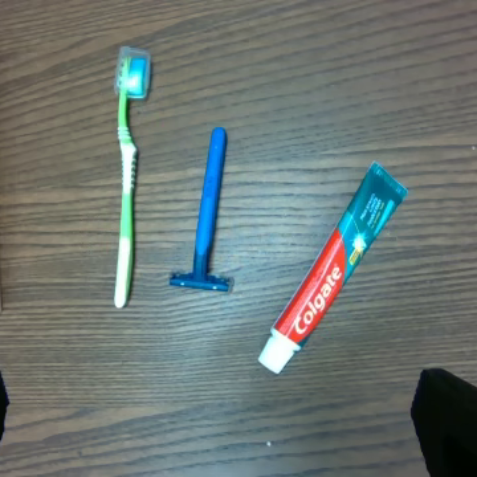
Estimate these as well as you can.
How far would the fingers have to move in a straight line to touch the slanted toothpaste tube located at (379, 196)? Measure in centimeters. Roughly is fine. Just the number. 22
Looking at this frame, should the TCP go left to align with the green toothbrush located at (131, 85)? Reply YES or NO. YES
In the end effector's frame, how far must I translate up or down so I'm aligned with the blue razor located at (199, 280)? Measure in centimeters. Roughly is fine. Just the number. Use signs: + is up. -8
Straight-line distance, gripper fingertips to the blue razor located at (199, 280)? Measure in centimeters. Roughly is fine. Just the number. 19
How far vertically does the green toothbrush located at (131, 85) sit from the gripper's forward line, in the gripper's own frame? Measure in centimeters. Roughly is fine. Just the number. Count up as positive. +4
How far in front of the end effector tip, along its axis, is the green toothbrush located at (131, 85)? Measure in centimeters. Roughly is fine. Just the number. 26
